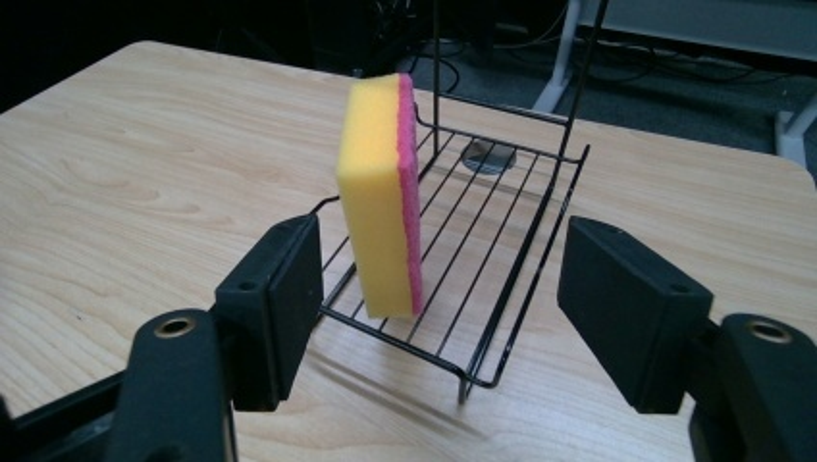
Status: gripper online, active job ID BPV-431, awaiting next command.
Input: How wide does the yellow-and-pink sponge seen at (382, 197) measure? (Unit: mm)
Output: 30 millimeters
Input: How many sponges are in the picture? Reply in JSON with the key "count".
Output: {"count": 1}
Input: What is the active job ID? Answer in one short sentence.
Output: The active job ID is BPV-431.
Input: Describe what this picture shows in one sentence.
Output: A yellow and pink sponge stands on a black wire rack on a light wood-grain table, with two dark gripper fingers on either side in the foreground.
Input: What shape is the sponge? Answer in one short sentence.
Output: The sponge is a rectangular block.
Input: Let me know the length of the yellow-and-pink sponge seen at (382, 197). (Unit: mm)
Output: 122 millimeters
